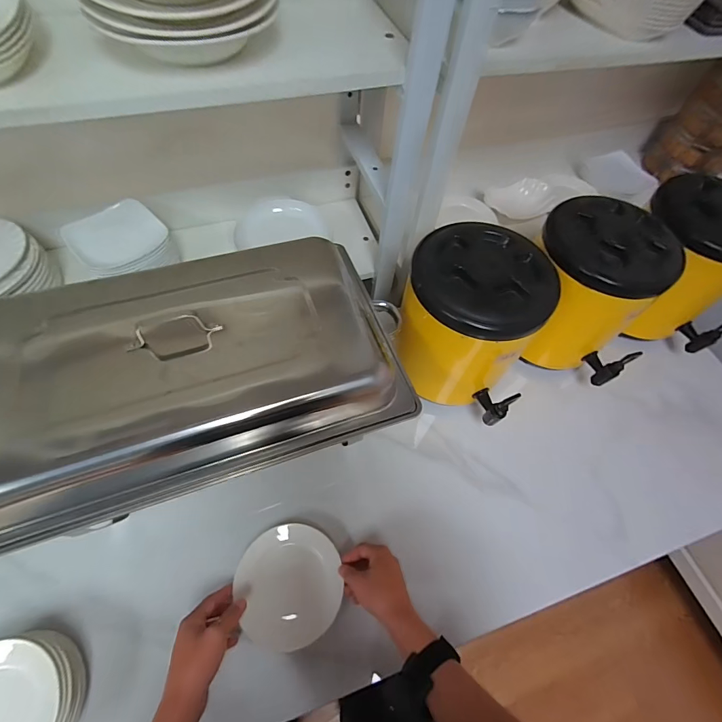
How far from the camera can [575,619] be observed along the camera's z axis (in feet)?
4.454

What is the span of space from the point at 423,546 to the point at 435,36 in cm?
73.1

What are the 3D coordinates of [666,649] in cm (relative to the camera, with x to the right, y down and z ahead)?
(101.6, 96.2, 125.6)

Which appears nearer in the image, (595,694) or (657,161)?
(657,161)

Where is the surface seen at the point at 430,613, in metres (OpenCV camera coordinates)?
(0.111, 0.403, 0.602)

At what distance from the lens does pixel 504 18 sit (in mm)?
501

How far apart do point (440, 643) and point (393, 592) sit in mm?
76

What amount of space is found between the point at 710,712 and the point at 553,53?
186.3cm

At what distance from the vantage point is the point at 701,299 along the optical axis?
77.9cm

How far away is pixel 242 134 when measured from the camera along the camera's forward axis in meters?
0.800

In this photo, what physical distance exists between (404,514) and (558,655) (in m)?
1.190

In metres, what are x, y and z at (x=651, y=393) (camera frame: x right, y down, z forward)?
(0.614, 0.069, 0.796)

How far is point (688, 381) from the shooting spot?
782 mm

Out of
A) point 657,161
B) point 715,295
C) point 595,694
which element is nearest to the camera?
point 715,295

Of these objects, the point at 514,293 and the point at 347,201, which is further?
the point at 347,201

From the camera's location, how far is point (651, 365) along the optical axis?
79.3cm

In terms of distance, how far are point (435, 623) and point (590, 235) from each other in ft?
2.179

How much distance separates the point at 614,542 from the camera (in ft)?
2.109

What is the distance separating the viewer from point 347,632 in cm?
54.4

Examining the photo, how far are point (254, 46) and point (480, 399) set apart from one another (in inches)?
25.11

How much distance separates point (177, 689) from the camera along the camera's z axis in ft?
1.301

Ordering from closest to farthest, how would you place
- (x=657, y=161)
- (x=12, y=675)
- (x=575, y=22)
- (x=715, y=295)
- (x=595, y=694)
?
(x=12, y=675), (x=575, y=22), (x=715, y=295), (x=657, y=161), (x=595, y=694)

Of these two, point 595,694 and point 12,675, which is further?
point 595,694
